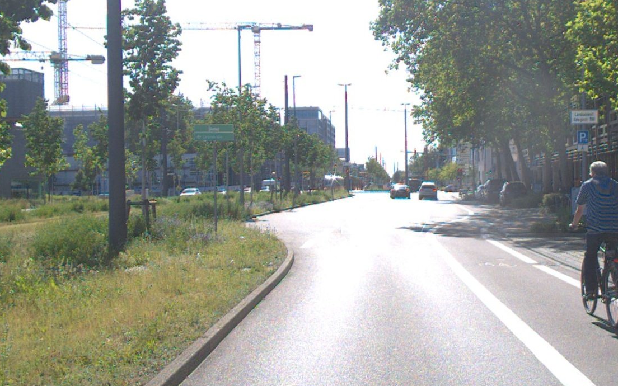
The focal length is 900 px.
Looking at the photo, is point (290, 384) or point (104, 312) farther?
point (104, 312)

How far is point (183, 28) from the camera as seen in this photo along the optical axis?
2237cm

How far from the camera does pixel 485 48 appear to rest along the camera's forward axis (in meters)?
43.8

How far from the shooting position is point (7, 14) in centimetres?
1048

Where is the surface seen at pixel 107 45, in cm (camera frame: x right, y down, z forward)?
(-486, -341, 2230)

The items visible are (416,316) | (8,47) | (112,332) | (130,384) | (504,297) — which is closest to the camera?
(130,384)

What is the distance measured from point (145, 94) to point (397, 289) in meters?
10.2

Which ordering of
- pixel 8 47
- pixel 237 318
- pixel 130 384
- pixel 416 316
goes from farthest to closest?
1. pixel 8 47
2. pixel 416 316
3. pixel 237 318
4. pixel 130 384

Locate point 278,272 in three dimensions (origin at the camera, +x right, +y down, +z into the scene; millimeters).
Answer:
(-505, 1264, 15222)

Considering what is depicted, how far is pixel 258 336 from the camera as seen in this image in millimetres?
9434

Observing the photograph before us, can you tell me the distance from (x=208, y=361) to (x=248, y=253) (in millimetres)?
10386

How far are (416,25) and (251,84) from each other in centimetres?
905

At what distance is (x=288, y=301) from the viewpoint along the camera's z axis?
40.4ft

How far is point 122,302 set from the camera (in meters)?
10.1

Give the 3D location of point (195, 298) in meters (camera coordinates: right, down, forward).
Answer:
(-1.43, 1.27, 11.59)

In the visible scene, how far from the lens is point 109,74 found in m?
19.1

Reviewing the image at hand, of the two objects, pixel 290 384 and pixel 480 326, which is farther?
pixel 480 326

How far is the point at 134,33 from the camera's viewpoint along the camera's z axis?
21932 millimetres

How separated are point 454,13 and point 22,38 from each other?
114ft

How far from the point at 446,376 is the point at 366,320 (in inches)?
125

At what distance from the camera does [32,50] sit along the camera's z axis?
36.5 ft

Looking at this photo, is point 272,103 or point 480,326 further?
point 272,103

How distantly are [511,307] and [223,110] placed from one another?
29.3 meters
